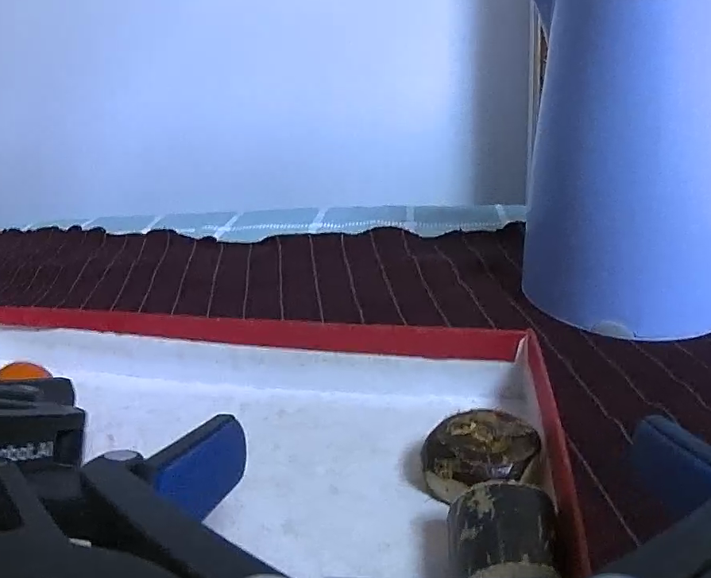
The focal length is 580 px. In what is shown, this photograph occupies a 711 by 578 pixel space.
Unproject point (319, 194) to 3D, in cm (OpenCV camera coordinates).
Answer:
(-5.3, -13.7, 85.8)

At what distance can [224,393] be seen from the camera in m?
0.29

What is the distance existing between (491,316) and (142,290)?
0.25m

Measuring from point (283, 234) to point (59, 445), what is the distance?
1.226 feet

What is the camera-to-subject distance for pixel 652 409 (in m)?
0.25

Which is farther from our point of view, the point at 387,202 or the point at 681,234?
the point at 387,202

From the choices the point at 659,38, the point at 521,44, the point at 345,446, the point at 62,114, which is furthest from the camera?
the point at 62,114

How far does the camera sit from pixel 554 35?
327 mm

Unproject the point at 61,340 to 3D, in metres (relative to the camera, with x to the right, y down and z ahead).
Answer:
(-0.166, 0.029, 0.304)

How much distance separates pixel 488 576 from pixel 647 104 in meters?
0.26

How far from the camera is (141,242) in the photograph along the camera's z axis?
1.728 ft

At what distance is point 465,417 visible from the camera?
0.22m

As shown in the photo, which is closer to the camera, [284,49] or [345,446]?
[345,446]

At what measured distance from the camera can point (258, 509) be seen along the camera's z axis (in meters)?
0.21

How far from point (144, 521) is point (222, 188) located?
33.49 inches

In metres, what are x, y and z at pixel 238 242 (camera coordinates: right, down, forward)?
(-0.102, -0.040, 0.510)

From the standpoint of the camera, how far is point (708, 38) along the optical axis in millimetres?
266

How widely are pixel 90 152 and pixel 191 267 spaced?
0.59 metres

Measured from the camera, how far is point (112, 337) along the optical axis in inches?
11.72

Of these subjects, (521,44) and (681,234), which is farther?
(521,44)

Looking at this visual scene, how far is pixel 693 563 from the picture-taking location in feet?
0.18

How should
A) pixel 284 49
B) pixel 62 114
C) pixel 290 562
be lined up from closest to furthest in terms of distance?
pixel 290 562 < pixel 284 49 < pixel 62 114

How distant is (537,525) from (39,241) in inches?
22.49
